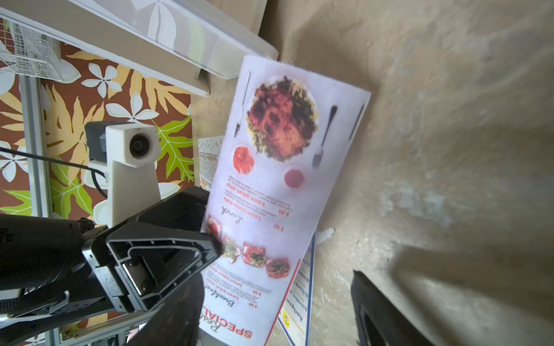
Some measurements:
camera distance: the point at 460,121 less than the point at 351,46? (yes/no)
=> Yes.
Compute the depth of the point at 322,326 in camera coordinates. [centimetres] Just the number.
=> 14.5
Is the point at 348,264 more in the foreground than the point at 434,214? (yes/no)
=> No.
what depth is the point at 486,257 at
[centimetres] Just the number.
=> 6.8
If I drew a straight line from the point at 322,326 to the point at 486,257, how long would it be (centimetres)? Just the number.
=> 11.7
